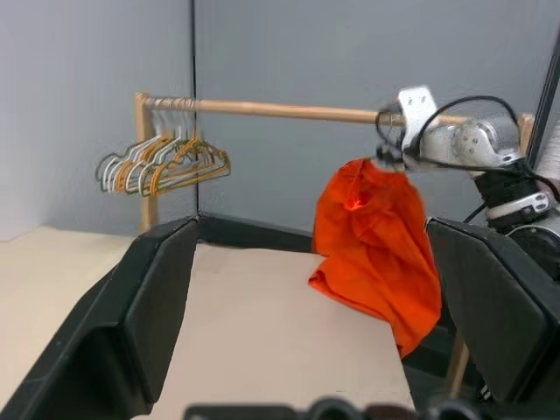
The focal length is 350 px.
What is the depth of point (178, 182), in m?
0.762
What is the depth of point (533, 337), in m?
0.063
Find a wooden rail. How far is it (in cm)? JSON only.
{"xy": [280, 110], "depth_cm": 66.1}
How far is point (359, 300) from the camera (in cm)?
55.9
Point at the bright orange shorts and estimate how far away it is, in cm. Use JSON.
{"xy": [376, 246], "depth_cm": 60.8}
